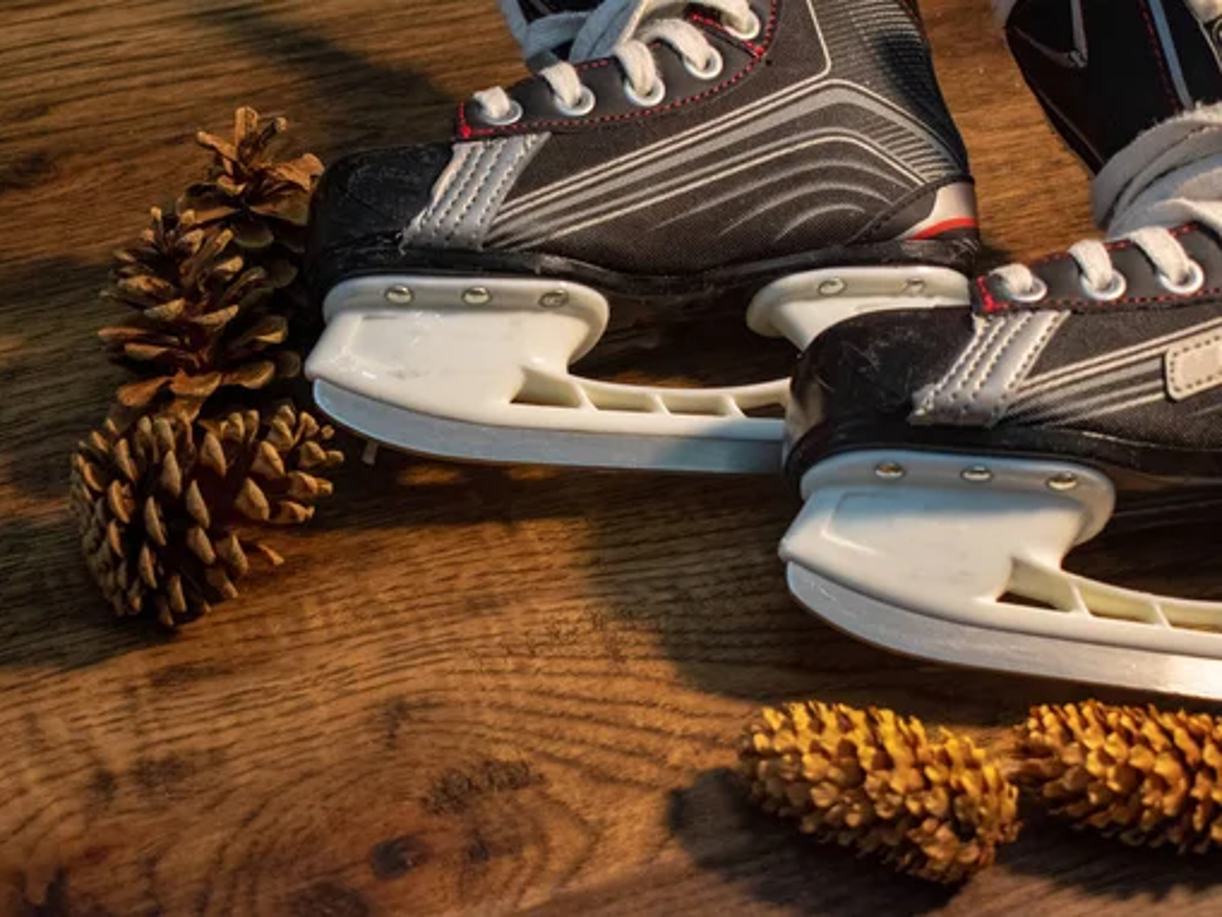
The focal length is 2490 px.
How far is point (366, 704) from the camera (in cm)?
85.0
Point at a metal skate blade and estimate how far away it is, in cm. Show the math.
Pixel: (550, 440)
Endpoints: (320, 406), (781, 464)
Size in pixels = sqrt((781 - 320)**2 + (464 - 406)**2) = 465 px
Real size ~ 16.7 cm
Depth = focal length * real size / size in pixels = 2490 * 16.7 / 465 = 89.4 cm
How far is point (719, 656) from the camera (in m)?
0.86
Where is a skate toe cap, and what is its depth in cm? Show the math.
Pixel: (867, 380)
Endpoints: (788, 459), (966, 308)
Size in pixels = sqrt((966 - 788)**2 + (459 - 308)**2) = 233 px
Real size ~ 7.8 cm
Depth = focal length * real size / size in pixels = 2490 * 7.8 / 233 = 83.4 cm
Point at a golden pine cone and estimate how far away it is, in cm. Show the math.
Pixel: (882, 788)
Endpoints: (743, 740), (1016, 834)
Size in pixels = sqrt((1016 - 743)**2 + (834 - 740)**2) = 289 px
Real size ~ 9.1 cm
Depth = focal length * real size / size in pixels = 2490 * 9.1 / 289 = 78.4 cm
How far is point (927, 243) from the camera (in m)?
0.92
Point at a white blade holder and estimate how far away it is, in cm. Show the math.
Pixel: (529, 385)
Endpoints: (313, 375), (966, 298)
Size in pixels = sqrt((966 - 313)**2 + (375 - 298)**2) = 658 px
Real size ~ 23.6 cm
Depth = focal length * real size / size in pixels = 2490 * 23.6 / 658 = 89.3 cm
